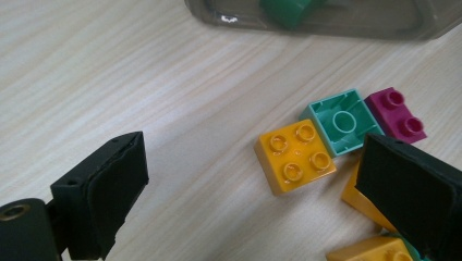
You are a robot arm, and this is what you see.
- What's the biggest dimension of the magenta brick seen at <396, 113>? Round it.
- around 3 centimeters
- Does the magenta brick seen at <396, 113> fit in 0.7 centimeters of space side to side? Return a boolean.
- false
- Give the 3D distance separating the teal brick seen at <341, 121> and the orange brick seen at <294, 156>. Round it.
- around 4 centimeters
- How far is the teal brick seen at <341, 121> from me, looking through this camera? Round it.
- around 13 centimeters
